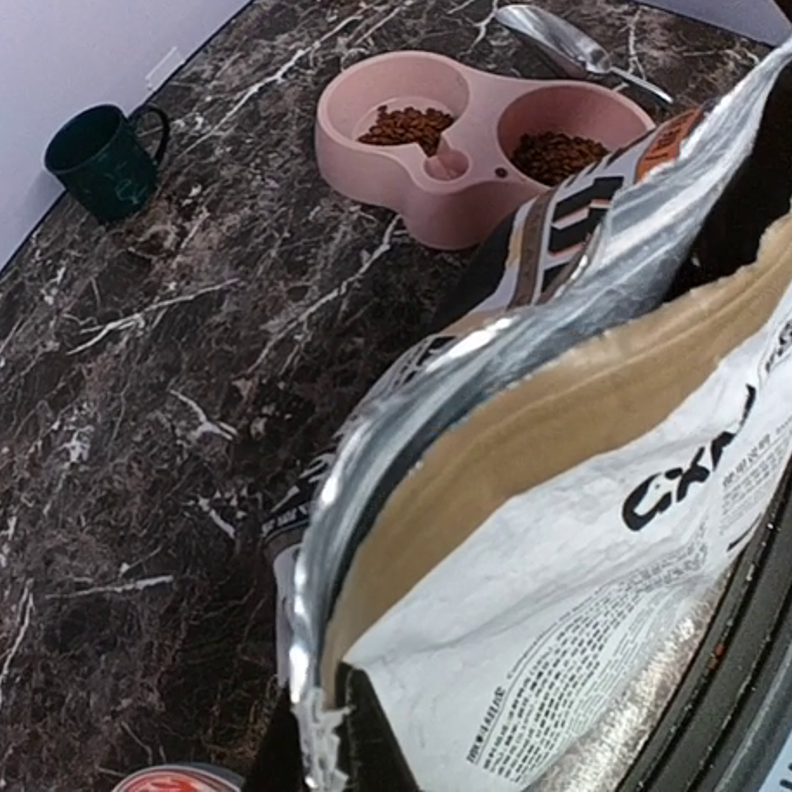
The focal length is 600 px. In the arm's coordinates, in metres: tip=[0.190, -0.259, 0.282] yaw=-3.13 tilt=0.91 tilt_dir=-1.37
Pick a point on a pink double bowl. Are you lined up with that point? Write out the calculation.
Pink double bowl: pixel (451, 194)
Spot straight below the gripper: (433, 664)
Gap right in the image ≈ 0.044 m
Gap up in the image ≈ 0.301 m
Image right, in the arm's axes = (cos(yaw), sin(yaw)) = (cos(-3.13), sin(-3.13)) = (-1.000, -0.012)
Image up, in the arm's axes = (-sin(yaw), cos(yaw)) = (0.012, -1.000)
Move = gap right × image right + gap up × image up = 0.044 × (-1.000, -0.012) + 0.301 × (0.012, -1.000) = (-0.040, -0.302) m
Target = tip + move = (0.190, -0.259) + (-0.040, -0.302) = (0.150, -0.561) m
Distance to move = √((-0.040)² + (-0.302)²) = 0.305 m
Lined up (within 0.02 m)? 0.305 ≥ 0.02, so no
